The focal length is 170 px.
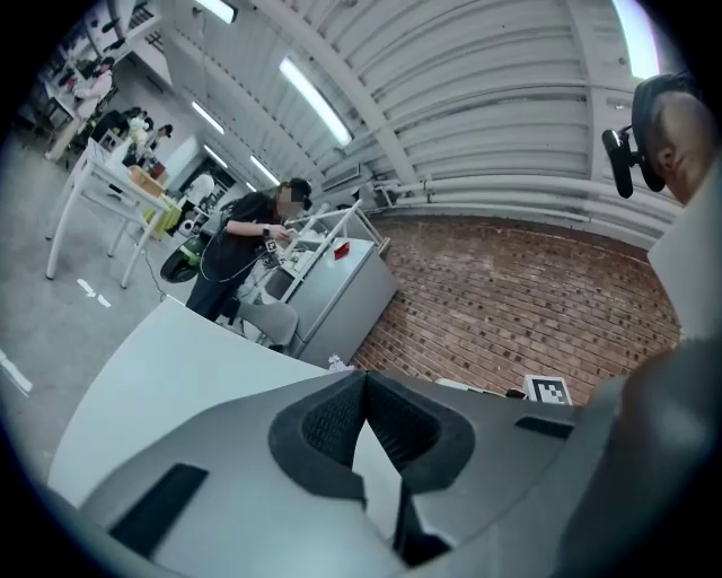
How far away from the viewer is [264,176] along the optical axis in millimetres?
3689

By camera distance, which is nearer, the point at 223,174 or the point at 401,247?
the point at 401,247

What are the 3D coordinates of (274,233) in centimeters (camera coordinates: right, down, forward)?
(-50.8, -31.4, 90.5)

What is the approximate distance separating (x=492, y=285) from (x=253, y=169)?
5594mm

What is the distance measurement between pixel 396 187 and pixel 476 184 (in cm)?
94.7

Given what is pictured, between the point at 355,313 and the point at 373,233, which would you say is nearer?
the point at 355,313

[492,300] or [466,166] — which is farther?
[466,166]

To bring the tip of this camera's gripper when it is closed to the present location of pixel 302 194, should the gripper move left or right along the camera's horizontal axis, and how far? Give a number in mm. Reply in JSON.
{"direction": "left", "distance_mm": 378}

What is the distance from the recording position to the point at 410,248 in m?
1.86

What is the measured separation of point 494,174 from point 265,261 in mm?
2228

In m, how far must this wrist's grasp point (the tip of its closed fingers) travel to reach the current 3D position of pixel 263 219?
1.15

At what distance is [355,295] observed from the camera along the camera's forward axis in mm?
1275

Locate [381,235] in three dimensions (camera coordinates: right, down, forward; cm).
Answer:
(27.2, -72.0, 230.6)

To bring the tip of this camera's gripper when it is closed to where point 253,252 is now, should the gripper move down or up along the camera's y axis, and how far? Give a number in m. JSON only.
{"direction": "up", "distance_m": 0.274}

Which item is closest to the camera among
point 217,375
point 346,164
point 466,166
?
point 217,375

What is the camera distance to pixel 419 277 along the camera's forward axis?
1.59 meters

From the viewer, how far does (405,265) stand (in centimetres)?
176.2

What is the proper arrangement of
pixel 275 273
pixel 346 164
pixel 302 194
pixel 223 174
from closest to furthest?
pixel 302 194 < pixel 275 273 < pixel 346 164 < pixel 223 174

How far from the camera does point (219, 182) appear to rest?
3497 millimetres

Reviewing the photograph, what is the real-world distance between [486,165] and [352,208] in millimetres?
1473

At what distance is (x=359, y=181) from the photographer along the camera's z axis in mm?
2287

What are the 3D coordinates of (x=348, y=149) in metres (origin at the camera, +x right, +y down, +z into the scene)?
(-0.212, -2.052, 2.140)

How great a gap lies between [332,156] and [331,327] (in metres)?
2.78

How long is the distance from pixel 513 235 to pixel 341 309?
162.7 centimetres

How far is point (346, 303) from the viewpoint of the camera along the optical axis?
1240 millimetres

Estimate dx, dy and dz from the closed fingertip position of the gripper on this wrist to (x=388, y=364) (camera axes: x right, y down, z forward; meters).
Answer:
(0.205, 0.570, 1.195)

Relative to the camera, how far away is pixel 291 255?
202.1 centimetres
